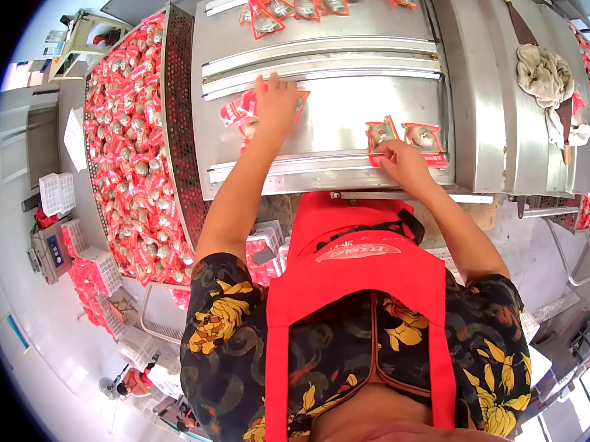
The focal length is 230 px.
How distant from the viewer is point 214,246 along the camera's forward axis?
331 millimetres

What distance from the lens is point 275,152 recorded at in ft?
1.285

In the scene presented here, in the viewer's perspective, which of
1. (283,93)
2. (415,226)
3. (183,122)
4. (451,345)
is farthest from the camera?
(183,122)

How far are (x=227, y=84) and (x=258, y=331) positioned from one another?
57.1 cm

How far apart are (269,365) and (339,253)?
0.168m

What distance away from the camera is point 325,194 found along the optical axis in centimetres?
65.2

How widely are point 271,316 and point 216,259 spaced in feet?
0.415

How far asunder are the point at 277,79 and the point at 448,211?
0.429 metres

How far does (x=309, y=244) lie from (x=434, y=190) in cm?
26.9

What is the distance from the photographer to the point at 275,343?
0.685 ft

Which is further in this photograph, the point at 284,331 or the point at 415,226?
the point at 415,226

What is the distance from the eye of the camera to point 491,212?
141.4 cm

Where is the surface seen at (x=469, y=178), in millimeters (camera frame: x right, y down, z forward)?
(414, -101, 416)

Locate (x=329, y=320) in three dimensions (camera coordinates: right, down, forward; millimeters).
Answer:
(34, 106, 225)

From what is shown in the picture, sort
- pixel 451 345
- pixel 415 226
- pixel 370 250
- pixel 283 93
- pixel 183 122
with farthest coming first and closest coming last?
pixel 183 122
pixel 415 226
pixel 283 93
pixel 370 250
pixel 451 345

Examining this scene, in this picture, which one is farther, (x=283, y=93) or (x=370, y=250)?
(x=283, y=93)

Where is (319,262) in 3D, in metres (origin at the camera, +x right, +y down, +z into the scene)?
(0.031, 0.054, 0.292)

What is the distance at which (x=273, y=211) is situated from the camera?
1536 millimetres

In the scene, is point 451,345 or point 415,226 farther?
point 415,226

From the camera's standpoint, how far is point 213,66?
1.600ft

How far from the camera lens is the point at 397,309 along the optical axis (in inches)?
8.50

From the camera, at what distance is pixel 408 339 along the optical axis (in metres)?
0.185

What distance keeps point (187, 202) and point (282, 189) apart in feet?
1.216
